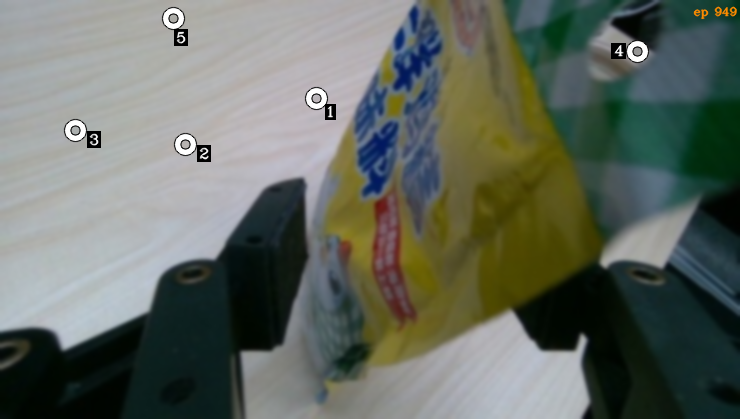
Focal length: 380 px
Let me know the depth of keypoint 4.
52.5 centimeters
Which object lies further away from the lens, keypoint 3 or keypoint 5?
keypoint 5
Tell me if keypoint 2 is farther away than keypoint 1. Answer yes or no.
no
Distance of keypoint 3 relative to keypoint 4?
65.5 centimeters
